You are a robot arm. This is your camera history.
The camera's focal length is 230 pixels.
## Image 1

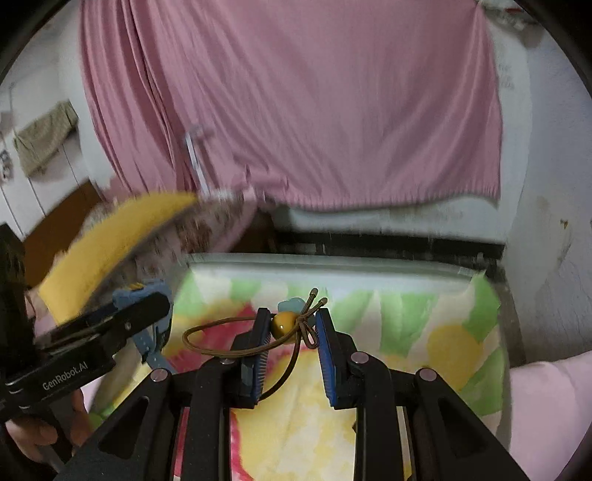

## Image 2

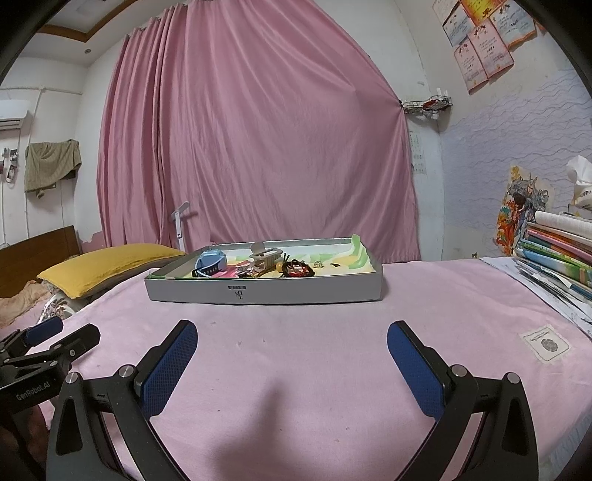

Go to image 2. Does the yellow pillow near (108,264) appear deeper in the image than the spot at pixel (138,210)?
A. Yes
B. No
B
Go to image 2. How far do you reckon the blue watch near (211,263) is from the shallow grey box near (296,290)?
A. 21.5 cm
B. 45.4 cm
A
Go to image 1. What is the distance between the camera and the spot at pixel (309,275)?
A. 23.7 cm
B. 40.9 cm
A
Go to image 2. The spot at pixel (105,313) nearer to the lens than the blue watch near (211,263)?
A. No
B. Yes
B
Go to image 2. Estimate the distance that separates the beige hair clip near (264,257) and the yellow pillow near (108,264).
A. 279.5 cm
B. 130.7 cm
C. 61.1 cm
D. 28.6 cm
C
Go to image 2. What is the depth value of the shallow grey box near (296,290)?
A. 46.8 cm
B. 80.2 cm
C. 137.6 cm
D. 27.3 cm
D
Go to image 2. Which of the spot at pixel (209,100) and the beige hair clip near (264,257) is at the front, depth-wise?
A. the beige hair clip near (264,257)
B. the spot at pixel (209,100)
A
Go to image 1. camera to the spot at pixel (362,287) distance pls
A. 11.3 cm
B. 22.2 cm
B
